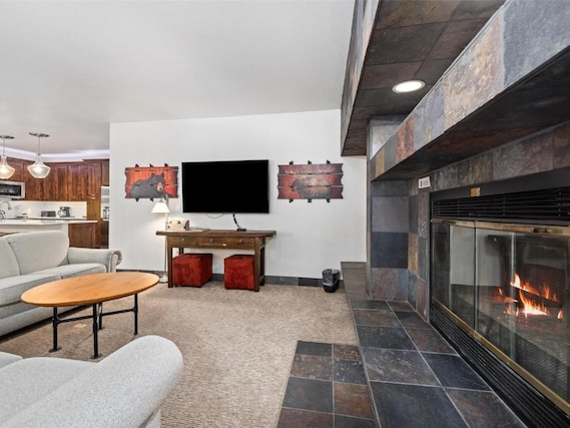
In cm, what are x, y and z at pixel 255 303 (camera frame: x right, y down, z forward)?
(-34, 104, 317)

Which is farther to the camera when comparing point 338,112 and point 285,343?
point 338,112

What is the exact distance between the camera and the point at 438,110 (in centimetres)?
90

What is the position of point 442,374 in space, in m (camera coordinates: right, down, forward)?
(0.76, 0.77, 1.32)

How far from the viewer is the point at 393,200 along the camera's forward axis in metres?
2.37

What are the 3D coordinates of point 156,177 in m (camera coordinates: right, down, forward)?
(-2.08, -0.59, 4.34)

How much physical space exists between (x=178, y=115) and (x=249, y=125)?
109 cm

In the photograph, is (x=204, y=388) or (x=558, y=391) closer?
(x=558, y=391)

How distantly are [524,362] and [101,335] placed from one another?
9.40ft

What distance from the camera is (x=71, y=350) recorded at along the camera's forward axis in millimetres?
2061

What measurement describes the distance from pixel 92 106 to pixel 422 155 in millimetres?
4242

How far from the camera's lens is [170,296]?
3.41 meters

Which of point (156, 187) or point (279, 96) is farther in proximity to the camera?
point (156, 187)

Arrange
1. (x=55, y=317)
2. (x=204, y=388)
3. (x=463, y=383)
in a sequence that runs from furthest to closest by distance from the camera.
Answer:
(x=55, y=317) > (x=204, y=388) > (x=463, y=383)

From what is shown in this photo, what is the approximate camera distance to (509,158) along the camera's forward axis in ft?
3.52

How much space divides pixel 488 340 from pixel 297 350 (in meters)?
1.25

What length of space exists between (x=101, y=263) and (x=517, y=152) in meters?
3.88

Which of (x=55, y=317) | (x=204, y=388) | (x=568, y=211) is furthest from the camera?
(x=55, y=317)

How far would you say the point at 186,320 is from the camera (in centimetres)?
265

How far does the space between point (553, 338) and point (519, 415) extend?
0.34 m

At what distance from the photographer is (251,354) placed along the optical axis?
2031 millimetres

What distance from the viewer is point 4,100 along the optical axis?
133 inches

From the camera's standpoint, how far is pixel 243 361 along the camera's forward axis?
1.93 meters
